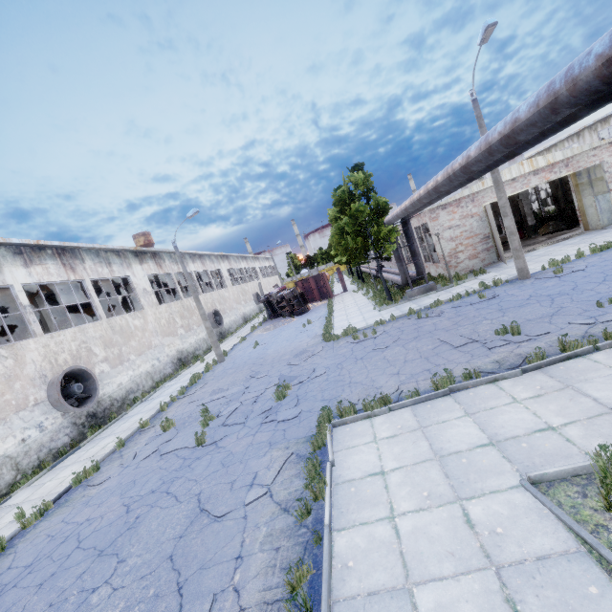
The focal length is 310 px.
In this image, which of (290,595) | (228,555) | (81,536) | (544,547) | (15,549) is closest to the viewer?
(544,547)

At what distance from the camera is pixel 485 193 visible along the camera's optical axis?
20.4 meters

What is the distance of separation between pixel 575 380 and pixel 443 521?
4.33 metres

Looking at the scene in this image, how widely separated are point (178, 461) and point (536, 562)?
28.5 ft

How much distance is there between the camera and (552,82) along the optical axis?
4.39 metres

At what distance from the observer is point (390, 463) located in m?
5.82

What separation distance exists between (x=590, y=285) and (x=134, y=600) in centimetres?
1525

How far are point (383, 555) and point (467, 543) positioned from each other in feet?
3.57

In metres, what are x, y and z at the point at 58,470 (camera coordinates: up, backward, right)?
(-6.43, -11.92, -9.63)

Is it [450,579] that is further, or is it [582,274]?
[582,274]

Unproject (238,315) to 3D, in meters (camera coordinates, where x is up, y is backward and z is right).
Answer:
(-1.20, -40.41, -8.90)

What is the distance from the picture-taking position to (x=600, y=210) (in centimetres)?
1869

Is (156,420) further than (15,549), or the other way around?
(156,420)

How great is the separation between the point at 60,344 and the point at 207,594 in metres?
15.4

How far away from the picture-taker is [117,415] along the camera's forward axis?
56.0ft

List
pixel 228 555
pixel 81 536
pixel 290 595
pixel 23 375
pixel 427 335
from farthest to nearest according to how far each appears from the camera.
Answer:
pixel 23 375
pixel 427 335
pixel 81 536
pixel 228 555
pixel 290 595

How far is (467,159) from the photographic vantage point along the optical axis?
7.20 m

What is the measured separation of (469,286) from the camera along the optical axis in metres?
17.2

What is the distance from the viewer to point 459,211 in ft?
67.9

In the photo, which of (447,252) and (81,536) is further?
(447,252)

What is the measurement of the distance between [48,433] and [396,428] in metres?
15.1

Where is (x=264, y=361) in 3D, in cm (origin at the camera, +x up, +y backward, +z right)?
(-314, -1719, -234)

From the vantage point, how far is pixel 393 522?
15.0 ft
